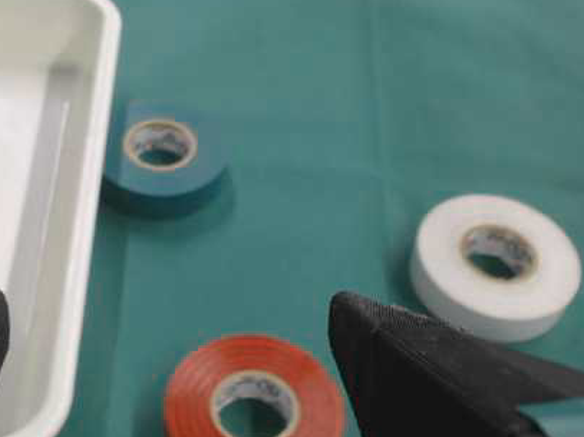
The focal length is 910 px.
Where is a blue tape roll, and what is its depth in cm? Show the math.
Location: (170, 168)
Endpoints: (121, 148), (220, 181)
Span in the image = √((220 − 121)² + (181 − 148)²) = 104 px
True span ≈ 5.3 cm
Distance = focal length × true span / span in the image = 910 × 5.3 / 104 = 46.4 cm
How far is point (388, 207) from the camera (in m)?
0.471
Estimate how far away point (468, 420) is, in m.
0.104
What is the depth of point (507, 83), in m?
0.536
